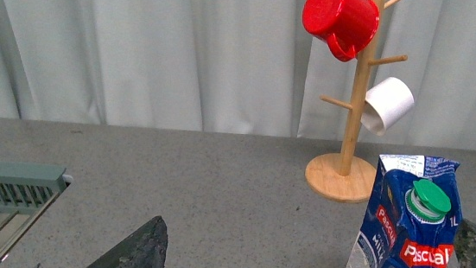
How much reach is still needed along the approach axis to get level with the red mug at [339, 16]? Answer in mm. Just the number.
346
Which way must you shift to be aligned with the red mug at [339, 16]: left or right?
right
